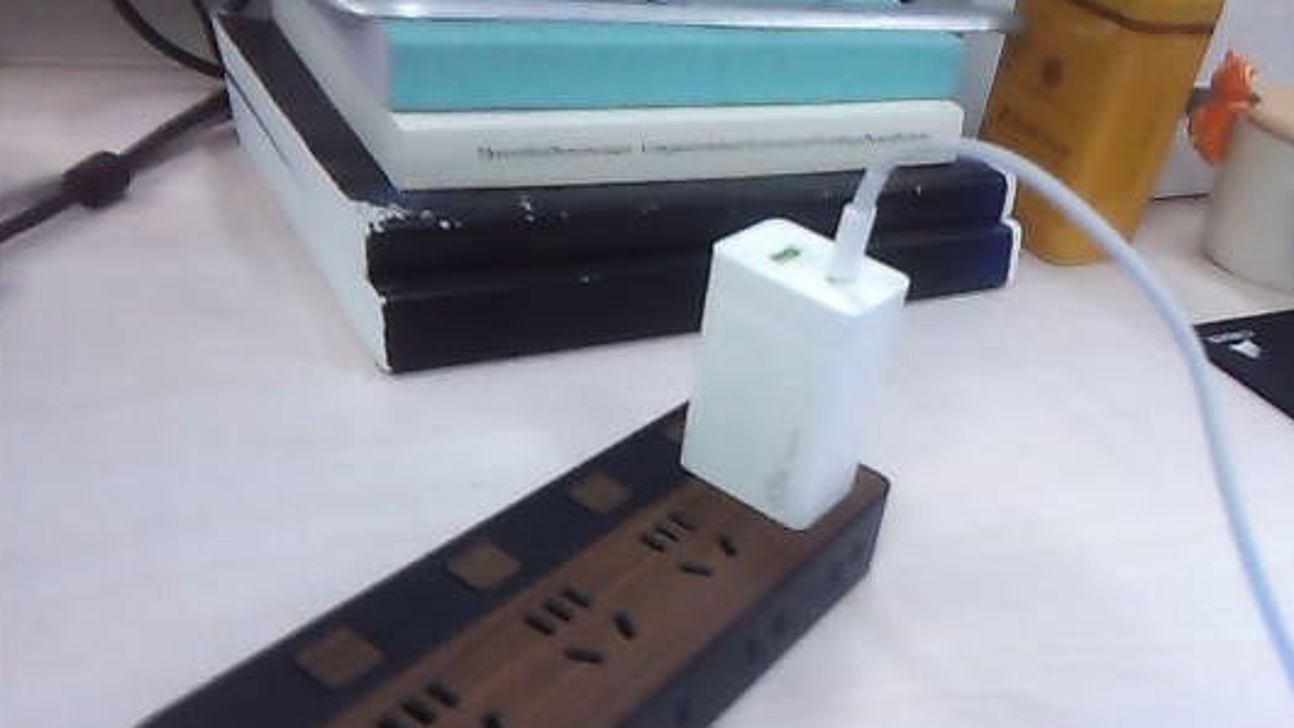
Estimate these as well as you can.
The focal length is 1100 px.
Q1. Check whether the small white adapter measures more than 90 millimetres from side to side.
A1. no

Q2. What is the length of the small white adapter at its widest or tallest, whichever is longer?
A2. 71 millimetres

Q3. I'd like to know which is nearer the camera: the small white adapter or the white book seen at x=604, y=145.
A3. the small white adapter

